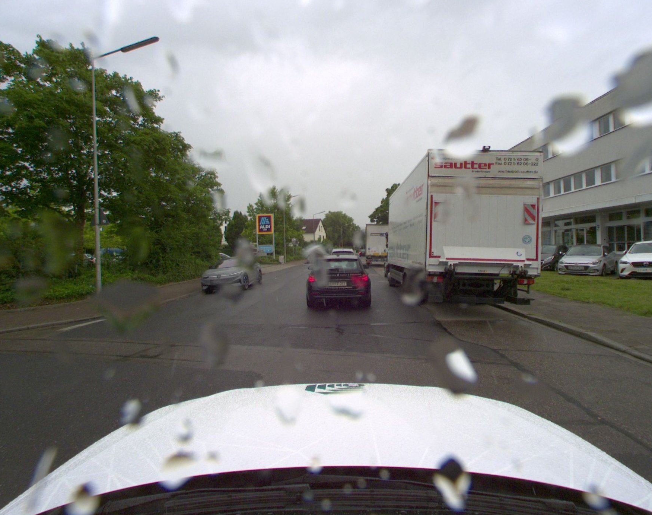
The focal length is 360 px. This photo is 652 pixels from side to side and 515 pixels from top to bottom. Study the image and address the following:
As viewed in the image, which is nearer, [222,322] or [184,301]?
[222,322]

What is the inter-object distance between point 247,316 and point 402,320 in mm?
3644

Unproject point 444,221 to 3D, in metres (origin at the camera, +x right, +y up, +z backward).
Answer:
(2.65, 0.82, -8.08)

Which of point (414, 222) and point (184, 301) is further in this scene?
point (184, 301)

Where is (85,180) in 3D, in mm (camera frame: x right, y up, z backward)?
(-9536, 3020, -14316)

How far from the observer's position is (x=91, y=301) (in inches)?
484

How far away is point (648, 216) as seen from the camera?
933 inches

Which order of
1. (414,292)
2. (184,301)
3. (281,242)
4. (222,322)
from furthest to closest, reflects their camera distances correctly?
(281,242) → (184,301) → (414,292) → (222,322)

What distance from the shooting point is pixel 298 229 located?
65290mm

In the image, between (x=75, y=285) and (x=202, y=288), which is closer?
(x=75, y=285)

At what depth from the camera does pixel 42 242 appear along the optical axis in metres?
13.3

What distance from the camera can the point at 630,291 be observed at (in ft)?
32.8

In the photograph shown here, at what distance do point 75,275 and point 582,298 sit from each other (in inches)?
684

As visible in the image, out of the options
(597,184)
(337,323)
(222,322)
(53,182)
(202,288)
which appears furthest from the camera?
(597,184)

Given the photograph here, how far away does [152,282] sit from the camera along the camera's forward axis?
16.6 metres

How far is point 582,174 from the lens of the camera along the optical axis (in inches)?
1208

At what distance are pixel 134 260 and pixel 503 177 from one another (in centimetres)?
1692

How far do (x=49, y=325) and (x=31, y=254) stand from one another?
5.01 meters

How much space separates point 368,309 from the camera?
940 centimetres

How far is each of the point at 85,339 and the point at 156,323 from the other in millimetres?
1547

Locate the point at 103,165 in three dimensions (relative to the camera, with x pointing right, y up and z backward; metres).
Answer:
(-8.35, 3.42, -13.49)

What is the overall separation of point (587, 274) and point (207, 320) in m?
15.8

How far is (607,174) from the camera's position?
27664mm
